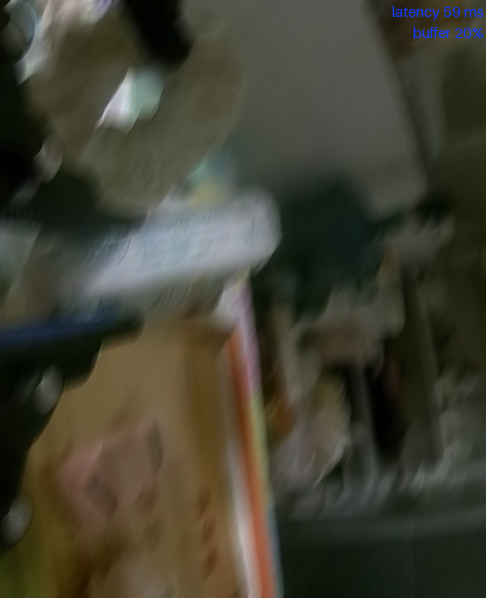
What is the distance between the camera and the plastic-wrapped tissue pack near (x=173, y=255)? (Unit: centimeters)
11.6

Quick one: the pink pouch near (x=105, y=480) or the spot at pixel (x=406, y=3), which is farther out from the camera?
spot at pixel (x=406, y=3)

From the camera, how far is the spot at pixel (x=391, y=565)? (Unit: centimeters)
149.9

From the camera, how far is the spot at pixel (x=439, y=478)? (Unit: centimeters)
161.2

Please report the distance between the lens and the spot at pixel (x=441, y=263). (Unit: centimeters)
180.4

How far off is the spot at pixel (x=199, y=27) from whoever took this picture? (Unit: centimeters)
14.8

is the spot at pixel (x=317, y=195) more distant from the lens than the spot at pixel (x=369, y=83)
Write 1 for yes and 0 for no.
1

